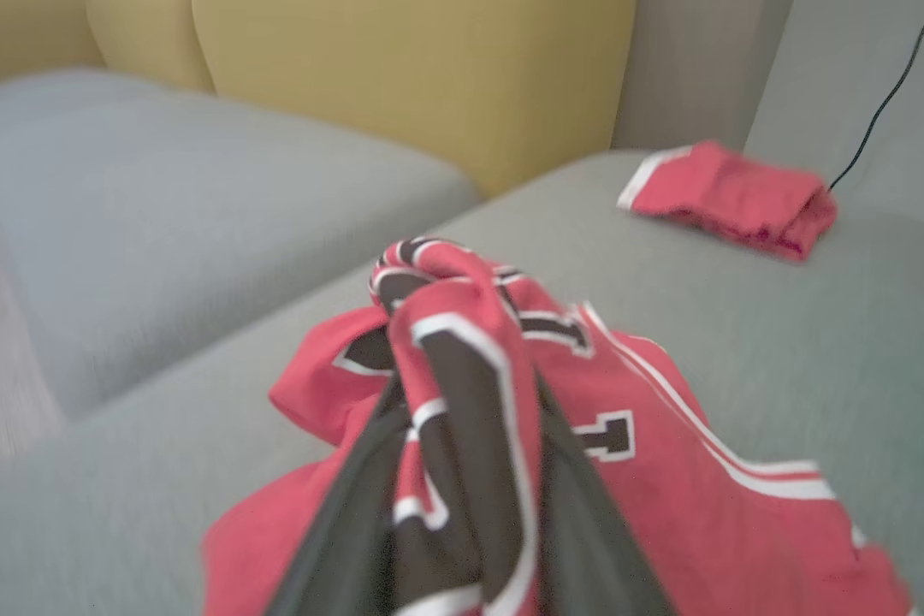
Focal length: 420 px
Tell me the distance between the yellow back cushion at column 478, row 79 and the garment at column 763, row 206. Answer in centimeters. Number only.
44.8

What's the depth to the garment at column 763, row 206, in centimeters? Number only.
32.9

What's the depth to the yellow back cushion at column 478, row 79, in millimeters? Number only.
612

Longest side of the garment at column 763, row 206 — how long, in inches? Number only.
6.5

